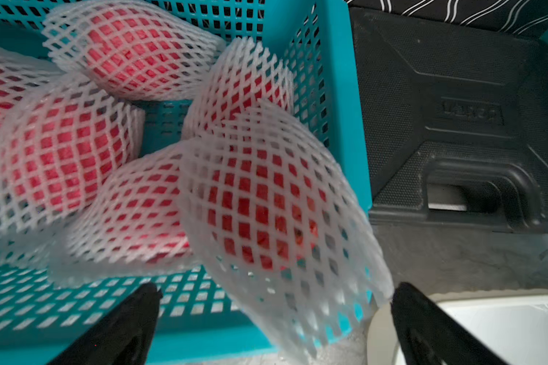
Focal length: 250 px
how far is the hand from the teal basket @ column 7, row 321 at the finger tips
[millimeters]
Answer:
143 mm
